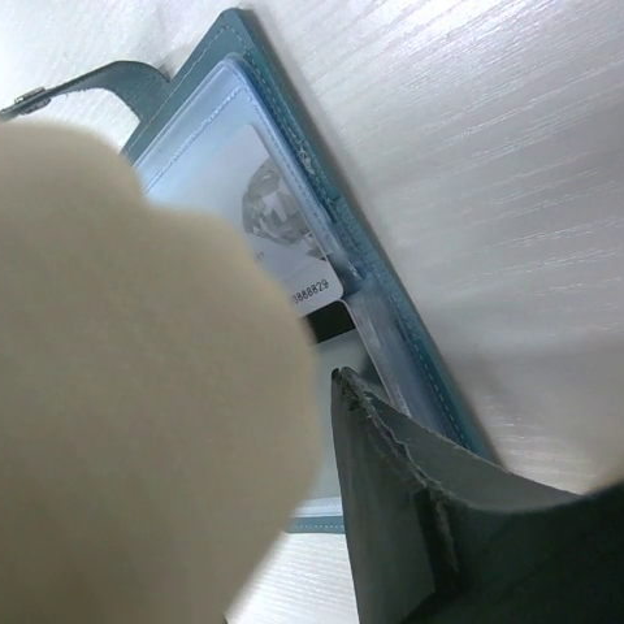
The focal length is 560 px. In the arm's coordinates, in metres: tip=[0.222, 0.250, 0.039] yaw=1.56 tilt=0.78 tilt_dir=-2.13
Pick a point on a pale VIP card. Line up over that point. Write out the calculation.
Pale VIP card: at (234, 187)
Where the gripper would land: (307, 341)
Gap right in the picture ≈ -0.030 m
Gap up in the picture ≈ 0.040 m
Picture right, in the arm's axes = (cos(yaw), sin(yaw)) = (cos(1.56), sin(1.56)) = (0.011, 1.000)
Picture up, in the arm's axes = (-sin(yaw), cos(yaw)) = (-1.000, 0.011)
Move = gap right × picture right + gap up × picture up = -0.030 × (0.011, 1.000) + 0.040 × (-1.000, 0.011) = (-0.040, -0.030) m
Goal = tip + move = (0.222, 0.250) + (-0.040, -0.030) = (0.182, 0.220) m
Distance to move = √((-0.040)² + (-0.030)²) = 0.050 m
Lined up before the move (within 0.02 m)? 0.050 ≥ 0.02, so no
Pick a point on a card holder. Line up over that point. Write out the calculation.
Card holder: at (228, 155)
Where the gripper would land: (307, 341)
Gap right in the picture ≈ -0.033 m
Gap up in the picture ≈ 0.049 m
Picture right, in the arm's axes = (cos(yaw), sin(yaw)) = (cos(1.56), sin(1.56)) = (0.011, 1.000)
Picture up, in the arm's axes = (-sin(yaw), cos(yaw)) = (-1.000, 0.011)
Move = gap right × picture right + gap up × picture up = -0.033 × (0.011, 1.000) + 0.049 × (-1.000, 0.011) = (-0.049, -0.032) m
Goal = tip + move = (0.222, 0.250) + (-0.049, -0.032) = (0.173, 0.218) m
Distance to move = √((-0.049)² + (-0.032)²) = 0.059 m
Lined up before the move (within 0.02 m)? 0.059 ≥ 0.02, so no
